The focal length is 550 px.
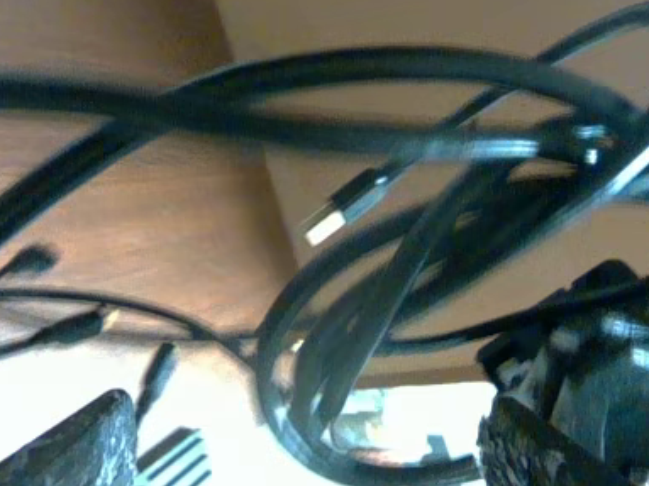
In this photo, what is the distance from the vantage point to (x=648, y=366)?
0.436 ft

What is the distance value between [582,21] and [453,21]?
172 millimetres

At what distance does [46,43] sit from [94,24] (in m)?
0.091

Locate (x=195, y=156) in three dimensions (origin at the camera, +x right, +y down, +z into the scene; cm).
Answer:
(-18.6, -12.5, 79.3)

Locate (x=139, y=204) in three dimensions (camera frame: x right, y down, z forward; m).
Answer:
(-0.228, -0.048, 0.677)

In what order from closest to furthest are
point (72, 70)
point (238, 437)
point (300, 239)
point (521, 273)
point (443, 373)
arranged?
point (72, 70) → point (238, 437) → point (521, 273) → point (443, 373) → point (300, 239)

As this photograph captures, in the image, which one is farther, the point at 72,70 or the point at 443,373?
the point at 443,373

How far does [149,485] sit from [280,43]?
2.251 feet

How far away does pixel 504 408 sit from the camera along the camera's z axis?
0.091 metres

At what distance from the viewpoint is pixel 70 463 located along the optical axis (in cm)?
7.1

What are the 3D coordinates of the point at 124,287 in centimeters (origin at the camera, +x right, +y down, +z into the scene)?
(-22.8, 5.0, 62.5)

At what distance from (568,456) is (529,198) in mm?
57

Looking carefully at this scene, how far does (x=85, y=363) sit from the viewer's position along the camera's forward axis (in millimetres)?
559

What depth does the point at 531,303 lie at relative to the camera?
2.641 ft

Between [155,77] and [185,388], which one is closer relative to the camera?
[185,388]

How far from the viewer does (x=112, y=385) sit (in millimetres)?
581

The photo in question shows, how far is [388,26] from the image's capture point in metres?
0.830

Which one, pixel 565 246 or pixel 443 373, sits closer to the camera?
pixel 565 246

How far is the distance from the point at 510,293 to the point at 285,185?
411 mm

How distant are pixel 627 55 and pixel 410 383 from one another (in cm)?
56.6

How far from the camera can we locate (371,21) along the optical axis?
2.757 ft

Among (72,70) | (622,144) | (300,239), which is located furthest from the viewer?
(300,239)

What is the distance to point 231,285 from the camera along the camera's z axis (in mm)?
796
